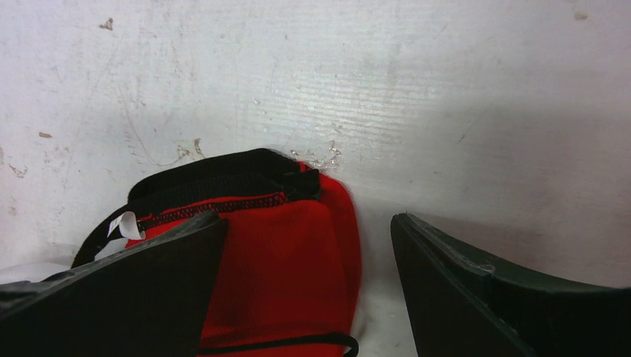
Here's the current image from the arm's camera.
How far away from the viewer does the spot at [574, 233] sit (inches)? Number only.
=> 5.2
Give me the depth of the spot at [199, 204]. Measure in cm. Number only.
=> 15.2
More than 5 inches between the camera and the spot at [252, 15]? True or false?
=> true
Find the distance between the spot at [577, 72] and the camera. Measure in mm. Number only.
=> 125
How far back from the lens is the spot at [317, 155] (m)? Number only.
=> 0.162
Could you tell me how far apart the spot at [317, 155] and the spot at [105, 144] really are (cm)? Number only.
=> 14.2
